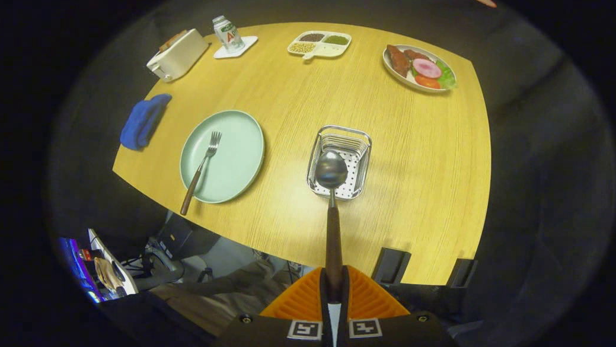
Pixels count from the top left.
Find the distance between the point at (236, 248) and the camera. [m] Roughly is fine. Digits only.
1.03

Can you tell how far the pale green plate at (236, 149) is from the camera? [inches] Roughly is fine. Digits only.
15

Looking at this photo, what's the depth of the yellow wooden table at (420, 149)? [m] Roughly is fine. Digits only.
0.33

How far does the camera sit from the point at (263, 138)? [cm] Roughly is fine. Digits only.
34

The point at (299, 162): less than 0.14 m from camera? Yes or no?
No.

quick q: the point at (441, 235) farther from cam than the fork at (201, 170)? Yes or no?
No.

